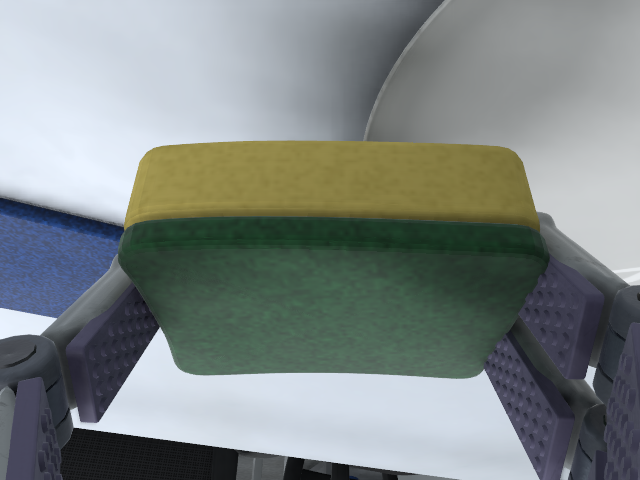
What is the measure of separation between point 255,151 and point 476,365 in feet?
0.274

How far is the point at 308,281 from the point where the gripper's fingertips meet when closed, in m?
0.021

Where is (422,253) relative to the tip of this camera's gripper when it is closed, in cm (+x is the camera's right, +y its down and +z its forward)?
(1.9, -1.3, -2.9)

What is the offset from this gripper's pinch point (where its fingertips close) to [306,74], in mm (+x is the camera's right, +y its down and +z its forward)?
(-7, -76, 53)

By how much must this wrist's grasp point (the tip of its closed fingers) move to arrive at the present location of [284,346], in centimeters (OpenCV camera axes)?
(-1.1, 1.3, 0.6)

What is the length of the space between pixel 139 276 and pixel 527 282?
0.269 feet

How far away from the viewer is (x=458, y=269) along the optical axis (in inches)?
4.08

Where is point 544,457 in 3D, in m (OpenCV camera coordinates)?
(0.046, 0.044, 0.103)

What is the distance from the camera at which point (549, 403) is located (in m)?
0.101

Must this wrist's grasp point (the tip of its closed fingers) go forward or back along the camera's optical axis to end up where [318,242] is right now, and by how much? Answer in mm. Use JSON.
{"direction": "back", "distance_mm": 29}

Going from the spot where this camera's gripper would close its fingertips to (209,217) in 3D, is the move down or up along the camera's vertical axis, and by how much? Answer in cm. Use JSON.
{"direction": "up", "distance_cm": 2.1}

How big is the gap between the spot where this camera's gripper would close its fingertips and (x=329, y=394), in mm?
312

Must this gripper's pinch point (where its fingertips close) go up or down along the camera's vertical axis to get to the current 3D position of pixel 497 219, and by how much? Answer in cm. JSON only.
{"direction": "up", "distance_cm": 2.0}

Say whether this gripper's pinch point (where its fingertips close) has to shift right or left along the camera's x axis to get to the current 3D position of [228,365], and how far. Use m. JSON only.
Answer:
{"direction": "left", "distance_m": 0.028}

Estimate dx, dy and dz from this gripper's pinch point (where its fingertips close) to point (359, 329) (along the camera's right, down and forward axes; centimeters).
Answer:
(0.8, 0.7, -0.2)

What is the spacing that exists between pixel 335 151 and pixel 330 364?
64 mm

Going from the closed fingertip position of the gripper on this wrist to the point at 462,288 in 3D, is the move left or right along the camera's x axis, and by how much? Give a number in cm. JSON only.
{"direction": "right", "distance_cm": 2.9}

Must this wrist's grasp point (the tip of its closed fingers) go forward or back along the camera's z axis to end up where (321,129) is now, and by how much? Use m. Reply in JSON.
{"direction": "forward", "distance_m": 0.073}

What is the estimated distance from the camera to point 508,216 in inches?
4.09

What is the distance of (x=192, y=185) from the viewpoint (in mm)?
110
